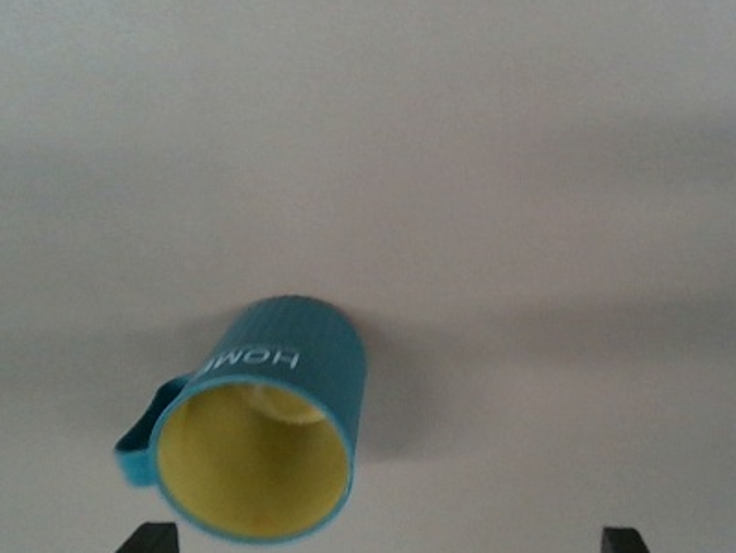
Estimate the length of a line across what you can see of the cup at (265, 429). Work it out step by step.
Actual span ≈ 11.6 cm
Endpoints: (192, 525), (348, 323)
Span in the image = √((348 − 192)² + (525 − 323)²) = 255 px
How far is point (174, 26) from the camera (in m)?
0.319
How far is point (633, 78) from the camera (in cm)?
32.7
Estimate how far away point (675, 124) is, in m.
0.334
